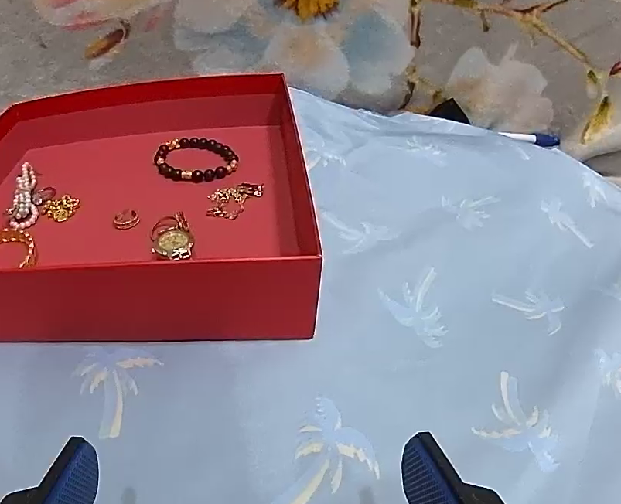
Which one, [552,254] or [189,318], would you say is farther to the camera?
[552,254]

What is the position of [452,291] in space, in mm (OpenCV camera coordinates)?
(81, 20, 265)

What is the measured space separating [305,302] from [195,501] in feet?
0.315

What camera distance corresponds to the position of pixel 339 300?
249 millimetres

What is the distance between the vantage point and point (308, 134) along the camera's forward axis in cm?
39.0

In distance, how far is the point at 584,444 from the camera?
0.583 ft

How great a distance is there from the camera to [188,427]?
0.175 metres

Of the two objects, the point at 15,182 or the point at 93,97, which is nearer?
the point at 15,182

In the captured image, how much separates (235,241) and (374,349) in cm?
10.6

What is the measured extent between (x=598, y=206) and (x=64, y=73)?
53.2 centimetres

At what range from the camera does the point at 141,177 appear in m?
0.335

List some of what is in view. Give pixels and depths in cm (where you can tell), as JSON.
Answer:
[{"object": "red tray", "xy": [109, 304], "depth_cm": 19.5}, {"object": "dark bead bracelet", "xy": [196, 159]}, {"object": "gold watch", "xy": [172, 244], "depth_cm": 25.2}]

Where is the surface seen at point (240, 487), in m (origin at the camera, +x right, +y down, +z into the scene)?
(-0.024, 0.083, 0.154)

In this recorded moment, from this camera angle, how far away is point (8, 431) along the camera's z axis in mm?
160

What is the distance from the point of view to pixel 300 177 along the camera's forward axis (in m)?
0.260

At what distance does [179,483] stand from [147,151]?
283 mm

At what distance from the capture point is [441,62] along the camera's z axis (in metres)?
0.448
